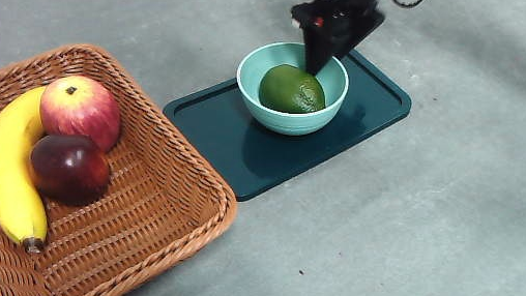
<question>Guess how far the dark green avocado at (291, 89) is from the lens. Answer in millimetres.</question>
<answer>502</answer>
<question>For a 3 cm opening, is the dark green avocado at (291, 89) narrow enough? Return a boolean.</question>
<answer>false</answer>
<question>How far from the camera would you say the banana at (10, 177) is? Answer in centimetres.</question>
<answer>41.1</answer>
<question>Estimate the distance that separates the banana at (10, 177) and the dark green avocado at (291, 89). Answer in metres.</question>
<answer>0.274</answer>
